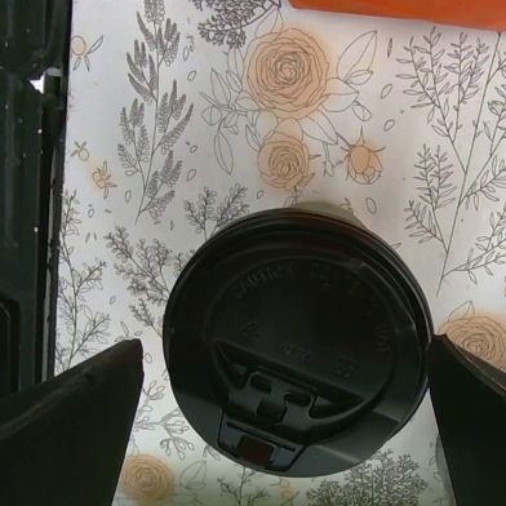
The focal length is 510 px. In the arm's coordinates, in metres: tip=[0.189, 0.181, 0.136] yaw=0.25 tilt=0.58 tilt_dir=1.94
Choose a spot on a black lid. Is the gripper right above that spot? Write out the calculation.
Black lid: at (298, 331)
Where the gripper would land: (285, 348)
Offset right in the picture: about 0.005 m
Offset up in the picture: about 0.006 m
Picture right, in the arm's axes = (cos(yaw), sin(yaw)) = (cos(0.25), sin(0.25)) = (0.969, 0.247)
Picture up, in the arm's axes = (-sin(yaw), cos(yaw)) = (-0.247, 0.969)
Move = offset right * picture right + offset up * picture up = 0.005 * (0.969, 0.247) + 0.006 * (-0.247, 0.969) = (0.003, 0.007) m
Target = tip + move = (0.189, 0.181) + (0.003, 0.007) = (0.192, 0.188) m
Length of the move = sqrt(0.003^2 + 0.007^2) = 0.008 m
Lined up (within 0.02 m)? 0.008 < 0.02, so yes
